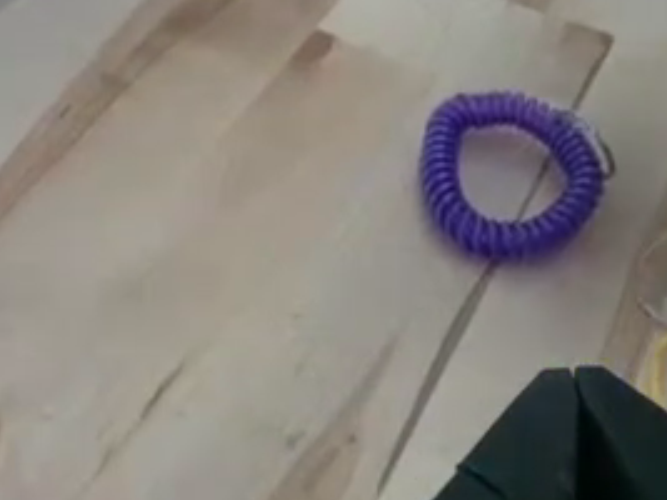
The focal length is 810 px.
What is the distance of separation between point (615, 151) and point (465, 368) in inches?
3.35

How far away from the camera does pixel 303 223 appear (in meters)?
0.220

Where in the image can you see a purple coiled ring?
(513, 173)

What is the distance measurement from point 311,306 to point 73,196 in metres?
0.072

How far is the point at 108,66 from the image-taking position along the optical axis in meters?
0.259

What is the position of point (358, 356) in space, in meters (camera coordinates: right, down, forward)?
(0.007, 0.025, 0.196)

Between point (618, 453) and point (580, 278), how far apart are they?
5.27 inches

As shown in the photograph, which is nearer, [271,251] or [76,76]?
[271,251]

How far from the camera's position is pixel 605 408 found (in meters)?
0.086

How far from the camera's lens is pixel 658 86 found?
9.53 inches

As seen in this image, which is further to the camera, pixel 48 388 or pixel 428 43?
pixel 428 43

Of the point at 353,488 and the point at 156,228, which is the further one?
the point at 156,228

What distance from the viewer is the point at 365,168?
0.230 metres

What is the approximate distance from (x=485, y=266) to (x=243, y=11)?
0.123 metres

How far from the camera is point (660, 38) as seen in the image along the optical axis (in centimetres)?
25.5

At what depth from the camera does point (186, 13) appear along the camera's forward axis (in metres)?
0.272

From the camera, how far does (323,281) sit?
20.9 cm

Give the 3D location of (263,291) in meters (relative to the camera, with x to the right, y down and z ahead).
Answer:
(-0.016, 0.010, 0.209)
